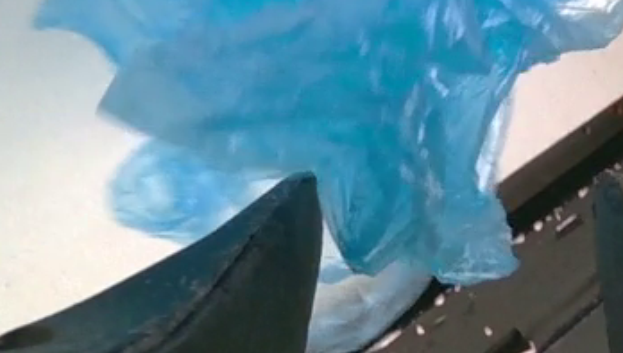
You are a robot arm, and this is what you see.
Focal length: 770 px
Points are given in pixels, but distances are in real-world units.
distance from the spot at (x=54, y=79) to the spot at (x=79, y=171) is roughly 1.5 in
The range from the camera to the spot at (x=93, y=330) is 3.3 in.
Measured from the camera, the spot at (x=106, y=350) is 3.0 in away.
